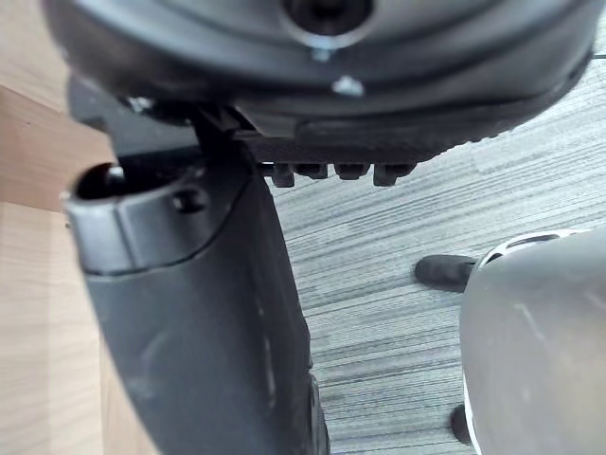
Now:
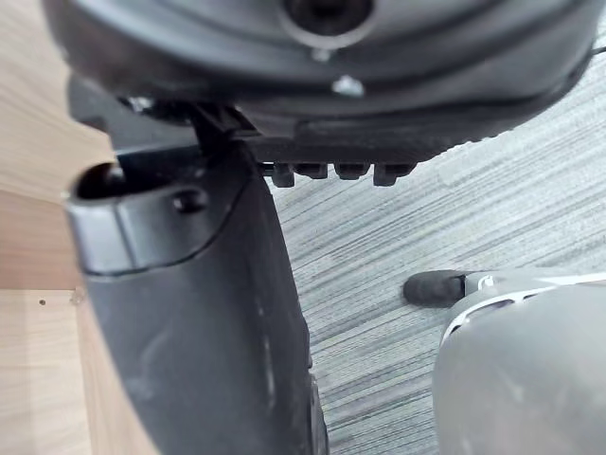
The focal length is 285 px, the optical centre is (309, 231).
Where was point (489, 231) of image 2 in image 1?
[514, 224]
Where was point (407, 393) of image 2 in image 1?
[401, 366]
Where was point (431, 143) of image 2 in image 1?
on the gripper
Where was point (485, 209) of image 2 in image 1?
[515, 201]
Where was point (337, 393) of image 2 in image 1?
[334, 354]
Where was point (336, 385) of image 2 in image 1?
[335, 346]
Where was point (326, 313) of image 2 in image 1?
[334, 279]
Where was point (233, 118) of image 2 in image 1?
on the gripper
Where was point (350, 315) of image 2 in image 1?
[359, 284]
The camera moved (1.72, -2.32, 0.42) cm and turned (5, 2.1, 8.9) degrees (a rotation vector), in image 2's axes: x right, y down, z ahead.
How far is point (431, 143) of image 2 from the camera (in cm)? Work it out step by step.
In image 1: it moves with the camera, so can't triangulate
Estimated depth ≈ 6.5 cm
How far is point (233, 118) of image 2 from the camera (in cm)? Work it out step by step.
In image 1: it moves with the camera, so can't triangulate
Estimated depth ≈ 5.3 cm
